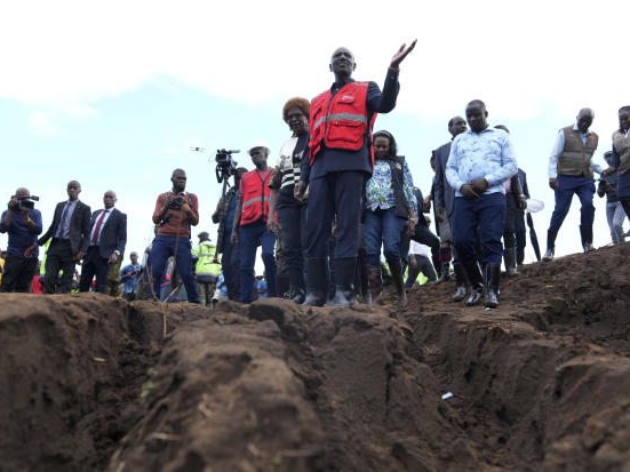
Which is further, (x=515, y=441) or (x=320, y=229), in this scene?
(x=320, y=229)

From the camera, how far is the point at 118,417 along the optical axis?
2.21 metres

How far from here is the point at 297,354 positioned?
2.48 metres

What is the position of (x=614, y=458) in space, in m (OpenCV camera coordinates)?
(0.94, 0.70, 1.66)

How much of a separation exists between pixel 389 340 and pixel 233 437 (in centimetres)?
141

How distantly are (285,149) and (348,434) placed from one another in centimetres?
348

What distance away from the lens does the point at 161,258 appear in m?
6.46

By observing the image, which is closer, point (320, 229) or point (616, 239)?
point (320, 229)

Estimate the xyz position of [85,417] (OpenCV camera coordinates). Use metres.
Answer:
(-0.97, 0.77, 2.19)

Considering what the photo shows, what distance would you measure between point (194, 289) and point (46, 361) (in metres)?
4.38

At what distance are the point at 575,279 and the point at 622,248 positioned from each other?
5.09 ft

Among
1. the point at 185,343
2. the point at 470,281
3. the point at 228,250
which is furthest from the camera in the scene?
the point at 228,250

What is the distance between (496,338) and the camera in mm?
3193

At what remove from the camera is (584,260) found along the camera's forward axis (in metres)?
5.93

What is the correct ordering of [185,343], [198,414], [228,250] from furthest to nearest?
[228,250] → [185,343] → [198,414]

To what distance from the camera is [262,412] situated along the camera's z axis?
62.4 inches

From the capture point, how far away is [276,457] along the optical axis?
1.47 metres

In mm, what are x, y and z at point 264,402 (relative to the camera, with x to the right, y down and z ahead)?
(-155, 514, 1613)

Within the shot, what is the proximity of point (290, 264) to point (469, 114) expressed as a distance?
218 cm

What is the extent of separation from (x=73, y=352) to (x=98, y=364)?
0.68ft

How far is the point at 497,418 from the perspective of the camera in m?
2.77

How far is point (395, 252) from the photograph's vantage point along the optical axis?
202 inches

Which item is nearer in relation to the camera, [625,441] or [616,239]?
[625,441]
